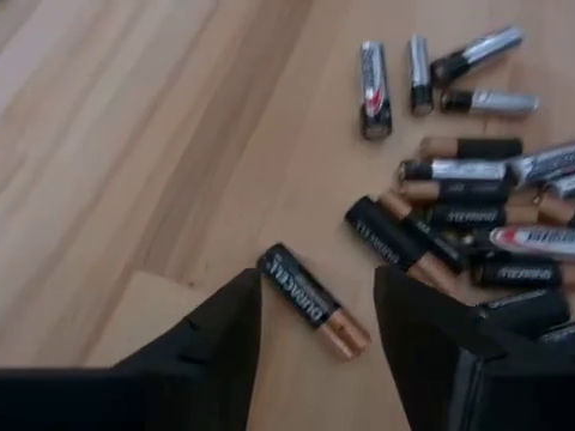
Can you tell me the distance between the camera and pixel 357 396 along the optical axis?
136mm

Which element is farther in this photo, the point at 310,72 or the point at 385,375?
the point at 310,72

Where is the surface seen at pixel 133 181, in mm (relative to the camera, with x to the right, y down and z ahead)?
(-67, -15, 167)

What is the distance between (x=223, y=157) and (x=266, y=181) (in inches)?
0.90

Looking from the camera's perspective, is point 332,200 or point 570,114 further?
point 570,114

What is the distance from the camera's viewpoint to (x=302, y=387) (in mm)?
136

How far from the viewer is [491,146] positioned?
171 mm

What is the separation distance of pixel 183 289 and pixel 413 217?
95 millimetres

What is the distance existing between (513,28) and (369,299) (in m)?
0.158

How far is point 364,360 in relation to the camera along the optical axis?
141mm

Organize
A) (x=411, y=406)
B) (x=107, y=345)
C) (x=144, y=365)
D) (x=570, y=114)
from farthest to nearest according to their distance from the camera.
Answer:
(x=570, y=114), (x=107, y=345), (x=411, y=406), (x=144, y=365)

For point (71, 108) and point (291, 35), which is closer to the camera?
point (71, 108)

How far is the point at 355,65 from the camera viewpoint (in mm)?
199

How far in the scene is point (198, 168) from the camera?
17.1cm

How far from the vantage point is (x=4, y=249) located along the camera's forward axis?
0.152 metres

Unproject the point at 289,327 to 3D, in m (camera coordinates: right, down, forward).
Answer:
(0.001, 0.042, 0.144)

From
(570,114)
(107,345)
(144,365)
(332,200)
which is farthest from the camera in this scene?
(570,114)

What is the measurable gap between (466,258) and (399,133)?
65 mm

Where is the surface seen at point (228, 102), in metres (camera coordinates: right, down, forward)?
(-0.029, -0.054, 0.186)

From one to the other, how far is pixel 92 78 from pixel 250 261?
0.124 m

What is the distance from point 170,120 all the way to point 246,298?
0.124 metres

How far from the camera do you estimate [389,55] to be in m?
0.202

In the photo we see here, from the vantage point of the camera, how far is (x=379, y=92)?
0.590 feet
